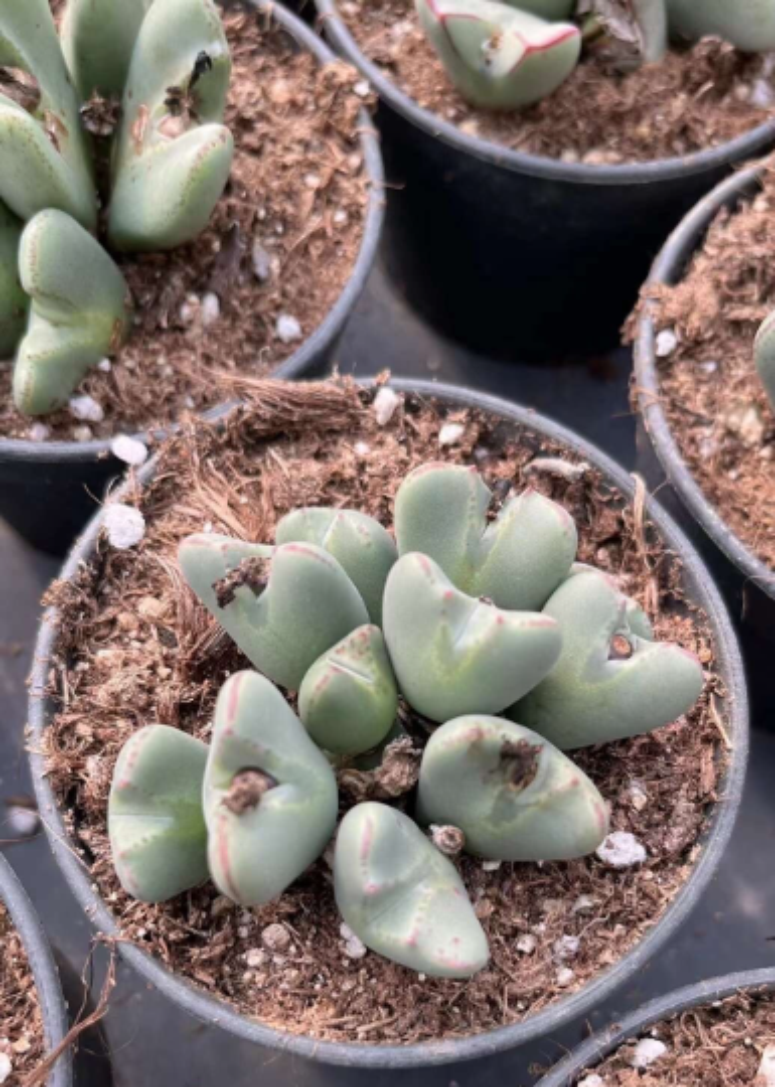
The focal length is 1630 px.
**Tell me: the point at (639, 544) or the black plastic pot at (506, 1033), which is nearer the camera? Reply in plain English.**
Should be the black plastic pot at (506, 1033).

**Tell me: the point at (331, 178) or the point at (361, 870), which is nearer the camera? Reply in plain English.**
Should be the point at (361, 870).

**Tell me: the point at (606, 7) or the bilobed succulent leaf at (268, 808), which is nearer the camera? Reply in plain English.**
Should be the bilobed succulent leaf at (268, 808).

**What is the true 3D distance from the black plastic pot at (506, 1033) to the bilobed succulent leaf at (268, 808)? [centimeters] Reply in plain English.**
Roughly 3.9cm in a straight line.

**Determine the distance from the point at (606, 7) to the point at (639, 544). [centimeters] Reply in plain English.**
I get 8.1cm.

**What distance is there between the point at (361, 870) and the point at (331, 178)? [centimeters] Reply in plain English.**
I'd say 11.9cm.

